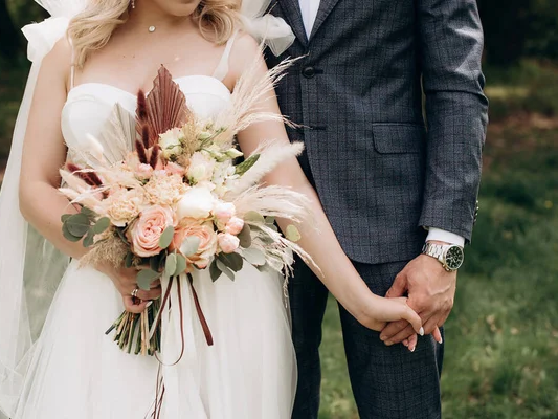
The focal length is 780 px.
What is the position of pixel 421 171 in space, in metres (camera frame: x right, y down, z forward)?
(0.49, -0.13, 2.68)

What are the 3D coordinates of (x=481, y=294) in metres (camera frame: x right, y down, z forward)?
(1.27, 0.54, 4.93)

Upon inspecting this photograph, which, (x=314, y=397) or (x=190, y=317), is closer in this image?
(x=190, y=317)

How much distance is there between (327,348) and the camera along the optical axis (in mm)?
4507

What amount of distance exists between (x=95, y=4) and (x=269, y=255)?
1074 mm

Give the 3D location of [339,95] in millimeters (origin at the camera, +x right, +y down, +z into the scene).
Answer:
(198, -371, 2556)

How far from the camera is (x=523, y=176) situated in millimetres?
7274

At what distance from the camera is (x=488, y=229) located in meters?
5.82

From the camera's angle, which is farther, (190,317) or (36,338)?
(36,338)

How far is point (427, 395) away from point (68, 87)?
5.26 feet

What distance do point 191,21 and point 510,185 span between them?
4.80m

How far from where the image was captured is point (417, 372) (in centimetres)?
267

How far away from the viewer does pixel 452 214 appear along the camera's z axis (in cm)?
249

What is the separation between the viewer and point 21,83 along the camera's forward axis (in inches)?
468

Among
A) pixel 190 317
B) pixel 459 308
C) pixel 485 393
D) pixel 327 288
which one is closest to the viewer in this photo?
pixel 190 317

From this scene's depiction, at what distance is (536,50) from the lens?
1296 cm

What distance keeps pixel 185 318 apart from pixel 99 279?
1.19ft

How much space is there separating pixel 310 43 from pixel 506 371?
2.29m

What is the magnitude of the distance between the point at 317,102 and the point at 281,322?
2.44ft

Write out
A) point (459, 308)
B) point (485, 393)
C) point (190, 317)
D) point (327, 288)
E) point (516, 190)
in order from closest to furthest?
1. point (190, 317)
2. point (327, 288)
3. point (485, 393)
4. point (459, 308)
5. point (516, 190)

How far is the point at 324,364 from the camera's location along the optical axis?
4.35m

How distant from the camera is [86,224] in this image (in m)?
2.16

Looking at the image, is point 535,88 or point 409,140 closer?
point 409,140
